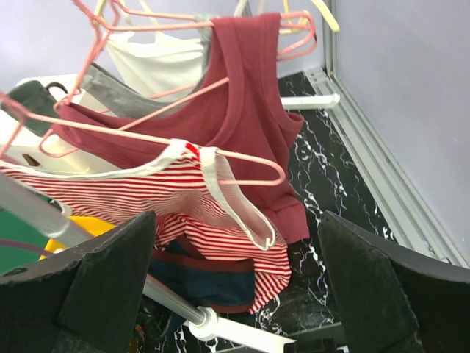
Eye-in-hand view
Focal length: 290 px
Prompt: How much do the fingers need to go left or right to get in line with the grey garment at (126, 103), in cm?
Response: 15.7 cm left

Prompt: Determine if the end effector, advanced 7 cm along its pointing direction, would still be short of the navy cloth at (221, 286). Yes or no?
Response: Yes

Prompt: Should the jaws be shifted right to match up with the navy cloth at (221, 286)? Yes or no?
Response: No

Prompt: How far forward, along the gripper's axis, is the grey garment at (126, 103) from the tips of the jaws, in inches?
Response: 10.6 in

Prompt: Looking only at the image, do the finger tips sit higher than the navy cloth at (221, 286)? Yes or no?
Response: Yes

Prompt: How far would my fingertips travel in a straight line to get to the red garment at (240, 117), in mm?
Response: 258 mm

